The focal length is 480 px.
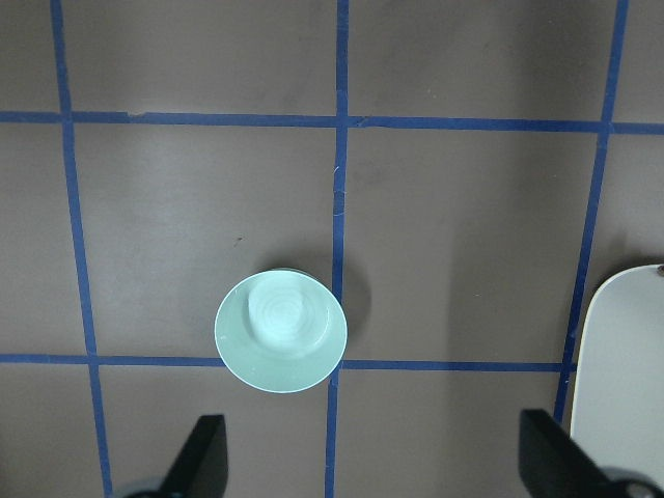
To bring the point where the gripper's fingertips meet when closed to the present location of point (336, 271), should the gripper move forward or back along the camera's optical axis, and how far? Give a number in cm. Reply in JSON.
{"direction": "forward", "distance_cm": 30.0}

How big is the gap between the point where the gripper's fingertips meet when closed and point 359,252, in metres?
0.301

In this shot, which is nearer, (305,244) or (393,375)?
(305,244)

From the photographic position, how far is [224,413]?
1.636 feet

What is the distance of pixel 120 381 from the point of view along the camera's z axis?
489 mm

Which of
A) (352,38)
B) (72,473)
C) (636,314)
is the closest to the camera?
(352,38)

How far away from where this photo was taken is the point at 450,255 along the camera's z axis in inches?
17.99

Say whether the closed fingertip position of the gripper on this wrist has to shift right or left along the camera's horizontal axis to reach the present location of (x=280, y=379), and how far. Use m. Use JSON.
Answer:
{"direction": "left", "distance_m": 0.062}

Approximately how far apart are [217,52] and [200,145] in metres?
0.080

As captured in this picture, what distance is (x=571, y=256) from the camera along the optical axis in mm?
458

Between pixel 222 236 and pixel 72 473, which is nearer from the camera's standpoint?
pixel 222 236

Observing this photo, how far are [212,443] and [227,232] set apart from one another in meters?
0.334

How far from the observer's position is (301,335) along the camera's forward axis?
0.475 metres

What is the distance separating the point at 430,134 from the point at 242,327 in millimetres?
251

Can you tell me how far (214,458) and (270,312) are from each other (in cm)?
33.9

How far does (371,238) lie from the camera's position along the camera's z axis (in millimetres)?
452

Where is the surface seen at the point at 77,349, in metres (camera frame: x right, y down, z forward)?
(-0.256, 0.100, 0.479)

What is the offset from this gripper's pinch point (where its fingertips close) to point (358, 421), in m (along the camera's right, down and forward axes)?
(0.013, 0.122, 0.341)

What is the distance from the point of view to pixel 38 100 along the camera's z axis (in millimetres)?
420

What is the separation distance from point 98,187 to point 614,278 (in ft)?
1.584

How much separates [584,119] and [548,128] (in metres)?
0.032

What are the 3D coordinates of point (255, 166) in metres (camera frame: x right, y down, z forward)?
(-0.071, -0.074, 0.435)

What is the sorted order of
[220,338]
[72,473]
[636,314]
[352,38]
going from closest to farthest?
[352,38]
[220,338]
[636,314]
[72,473]

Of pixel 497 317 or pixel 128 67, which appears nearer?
pixel 128 67

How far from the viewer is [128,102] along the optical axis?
42.1 cm

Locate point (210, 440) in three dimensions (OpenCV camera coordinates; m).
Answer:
(-0.033, 0.051, 0.129)

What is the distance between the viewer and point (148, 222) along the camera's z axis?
0.448 meters
